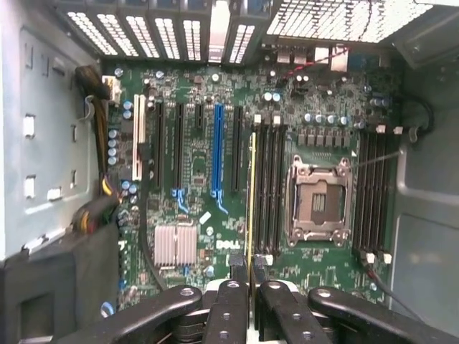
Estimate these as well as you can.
### Tell me how far it is between the surface at <183, 167> and the motherboard seen at <194, 164>. Answer in centimetres.
1

### I need to know which of the empty processor socket seen at <317, 200> and the surface at <291, 18> is farther from the camera.
empty processor socket seen at <317, 200>

### Which is nearer to us in this shot, the surface at <138, 322> or the motherboard seen at <194, 164>?
surface at <138, 322>

### Checking: how far is the surface at <183, 167> from my camera right now? Answer in centimetres.
30

### Give me the range from the camera to the surface at <424, 263>. Answer in centimetres.
28

